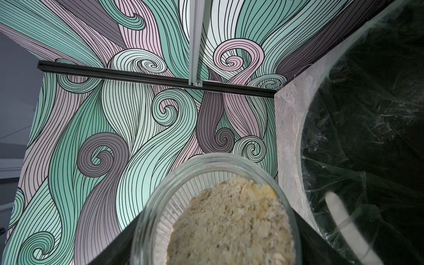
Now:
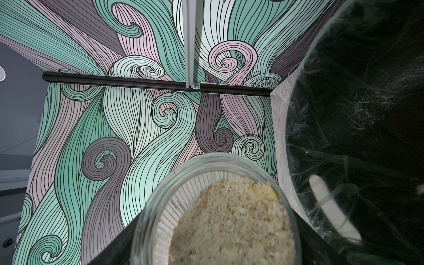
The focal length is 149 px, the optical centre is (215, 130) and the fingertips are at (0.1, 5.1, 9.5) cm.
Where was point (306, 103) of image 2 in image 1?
[327, 114]
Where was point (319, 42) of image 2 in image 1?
[351, 49]
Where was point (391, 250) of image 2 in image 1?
out of view
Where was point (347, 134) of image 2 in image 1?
[365, 148]
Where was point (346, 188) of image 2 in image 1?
[366, 210]
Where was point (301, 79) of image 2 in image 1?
[323, 88]
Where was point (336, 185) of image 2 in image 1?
[356, 206]
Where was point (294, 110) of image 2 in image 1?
[312, 121]
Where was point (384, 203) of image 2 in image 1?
[406, 227]
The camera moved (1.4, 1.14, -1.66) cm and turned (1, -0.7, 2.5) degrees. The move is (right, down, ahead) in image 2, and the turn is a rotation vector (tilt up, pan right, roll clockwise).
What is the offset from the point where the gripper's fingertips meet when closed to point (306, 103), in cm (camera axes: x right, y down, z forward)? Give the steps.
Match in image 1: (327, 114)
Lens distortion: small
With the camera's turn undone = (327, 114) rotated by (-1, 0.7, -2.5) degrees = (329, 112)
Parallax in x = 329 - 306 = 23 px
Pixels from centre = 329 - 215 = 114 px
Depth = (focal length * move right - pixels from centre * move ahead) / parallax = (149 * 1.4 - 114 * (-1.66)) / 23 = (208.6 - (-189.24)) / 23 = 397.84 / 23 = 17.3 cm
Right of the camera ~ 10.5 cm
Down from the camera ~ -3.0 cm
From the fingertips = (right, down, depth) - fingertips = (10.5, -3.0, 17.3) - (0.1, 5.1, 9.5) = (10.4, -8.1, 7.8) cm
Would the fingertips close on that exact spot? no
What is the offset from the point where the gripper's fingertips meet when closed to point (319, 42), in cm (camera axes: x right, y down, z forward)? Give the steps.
Match in image 1: (351, 49)
Lens distortion: small
With the camera's turn undone = (351, 49) rotated by (-1, 0.7, -2.5) degrees = (349, 46)
Parallax in x = 349 - 319 = 30 px
Pixels from centre = 349 - 215 = 134 px
Depth = (focal length * move right - pixels from centre * move ahead) / parallax = (149 * 1.4 - 134 * (-1.66)) / 30 = (208.6 - (-222.44)) / 30 = 431.04 / 30 = 14.4 cm
Right of the camera ~ 10.0 cm
Down from the camera ~ -8.0 cm
From the fingertips = (right, down, depth) - fingertips = (10.0, -8.0, 14.4) - (0.1, 5.1, 9.5) = (9.9, -13.1, 4.9) cm
Would the fingertips close on that exact spot? no
